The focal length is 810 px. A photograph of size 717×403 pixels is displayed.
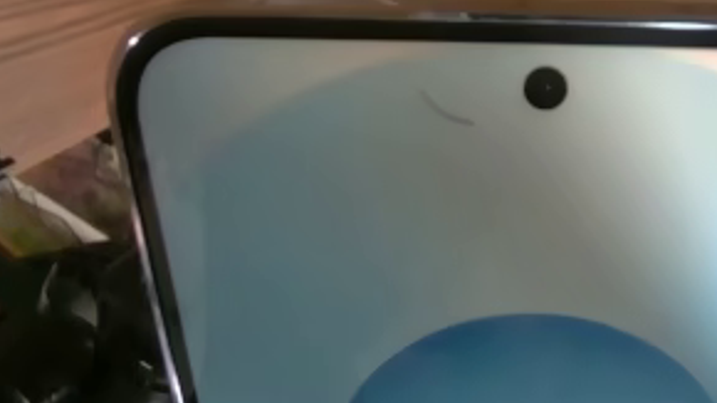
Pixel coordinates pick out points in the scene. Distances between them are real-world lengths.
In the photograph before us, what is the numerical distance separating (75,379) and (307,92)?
461mm

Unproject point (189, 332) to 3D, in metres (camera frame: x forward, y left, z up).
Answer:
(0.080, 0.016, -0.013)

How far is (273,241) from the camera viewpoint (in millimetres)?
75

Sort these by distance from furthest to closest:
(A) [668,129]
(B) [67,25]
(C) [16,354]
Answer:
(B) [67,25], (C) [16,354], (A) [668,129]

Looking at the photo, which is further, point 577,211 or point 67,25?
point 67,25

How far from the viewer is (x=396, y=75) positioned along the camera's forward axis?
2.67 inches

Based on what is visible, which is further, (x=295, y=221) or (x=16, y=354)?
(x=16, y=354)

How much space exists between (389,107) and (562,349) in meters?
0.027

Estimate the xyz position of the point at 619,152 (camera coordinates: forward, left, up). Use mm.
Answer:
(66, -22, 4)

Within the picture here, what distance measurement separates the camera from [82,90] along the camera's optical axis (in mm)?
710

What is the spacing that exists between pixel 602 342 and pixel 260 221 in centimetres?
3.3

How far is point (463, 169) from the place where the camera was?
0.227 feet

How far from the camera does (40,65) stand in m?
0.613

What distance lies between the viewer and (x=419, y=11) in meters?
0.067

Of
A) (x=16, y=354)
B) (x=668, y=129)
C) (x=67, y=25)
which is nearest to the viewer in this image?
(x=668, y=129)

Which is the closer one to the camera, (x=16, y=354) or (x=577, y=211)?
(x=577, y=211)

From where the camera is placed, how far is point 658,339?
0.071m

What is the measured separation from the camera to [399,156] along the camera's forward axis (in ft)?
0.230

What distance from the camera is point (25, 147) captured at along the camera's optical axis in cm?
69.1

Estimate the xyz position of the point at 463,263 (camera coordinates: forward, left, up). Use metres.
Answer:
(0.072, -0.010, -0.006)
